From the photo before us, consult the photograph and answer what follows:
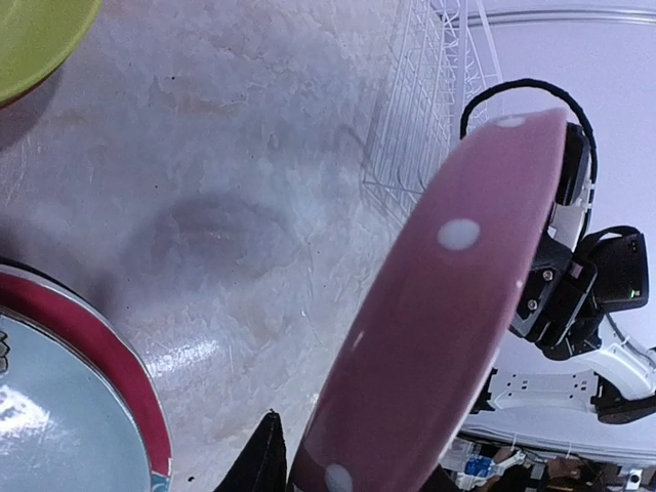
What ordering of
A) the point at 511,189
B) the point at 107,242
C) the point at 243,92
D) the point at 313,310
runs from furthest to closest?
the point at 313,310, the point at 243,92, the point at 107,242, the point at 511,189

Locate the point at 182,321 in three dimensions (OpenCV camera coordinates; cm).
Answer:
(-9.7, 4.9, 22.4)

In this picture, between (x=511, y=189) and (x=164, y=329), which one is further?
(x=164, y=329)

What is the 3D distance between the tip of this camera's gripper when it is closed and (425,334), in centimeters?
5.6

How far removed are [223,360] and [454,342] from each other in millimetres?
236

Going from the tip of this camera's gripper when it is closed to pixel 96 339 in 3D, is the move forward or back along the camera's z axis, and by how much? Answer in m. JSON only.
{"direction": "forward", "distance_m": 0.046}

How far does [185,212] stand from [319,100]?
18.0cm

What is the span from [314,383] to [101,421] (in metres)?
0.244

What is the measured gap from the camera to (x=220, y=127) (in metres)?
0.237

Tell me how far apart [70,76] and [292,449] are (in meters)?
0.366

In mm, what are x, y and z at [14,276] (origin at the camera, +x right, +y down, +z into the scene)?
(-126, 12, 107)

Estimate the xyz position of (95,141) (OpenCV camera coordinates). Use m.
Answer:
(-0.127, -0.057, 0.164)

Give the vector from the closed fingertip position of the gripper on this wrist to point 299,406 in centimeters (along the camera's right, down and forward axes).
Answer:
(-3.0, 10.9, 24.4)

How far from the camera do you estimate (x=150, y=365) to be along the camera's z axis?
0.664 feet

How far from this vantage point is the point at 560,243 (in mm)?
195

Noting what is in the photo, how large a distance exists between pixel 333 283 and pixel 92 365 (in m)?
0.265

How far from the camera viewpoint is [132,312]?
192 mm

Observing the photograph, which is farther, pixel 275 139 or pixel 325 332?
pixel 325 332

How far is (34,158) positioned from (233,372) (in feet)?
0.670

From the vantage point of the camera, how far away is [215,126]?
233mm

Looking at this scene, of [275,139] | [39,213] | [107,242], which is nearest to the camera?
[39,213]

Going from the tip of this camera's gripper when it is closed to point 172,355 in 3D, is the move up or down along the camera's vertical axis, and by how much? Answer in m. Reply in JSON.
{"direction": "down", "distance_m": 0.021}

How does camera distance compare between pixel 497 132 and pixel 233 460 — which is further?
pixel 233 460

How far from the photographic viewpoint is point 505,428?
0.758 metres

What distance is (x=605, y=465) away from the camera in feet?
2.037

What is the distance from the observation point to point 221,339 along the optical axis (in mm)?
252

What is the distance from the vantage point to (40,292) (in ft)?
0.384
